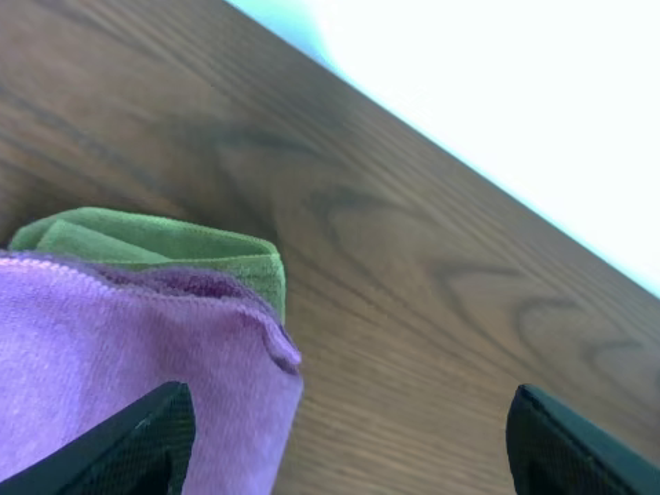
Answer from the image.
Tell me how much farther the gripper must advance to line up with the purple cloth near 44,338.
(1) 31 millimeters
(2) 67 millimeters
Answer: (2)
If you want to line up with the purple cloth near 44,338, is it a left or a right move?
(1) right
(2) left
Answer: (2)
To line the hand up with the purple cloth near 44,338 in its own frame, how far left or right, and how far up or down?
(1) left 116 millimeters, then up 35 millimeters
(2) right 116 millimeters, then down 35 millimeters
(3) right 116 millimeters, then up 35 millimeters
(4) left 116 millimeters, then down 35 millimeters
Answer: (4)
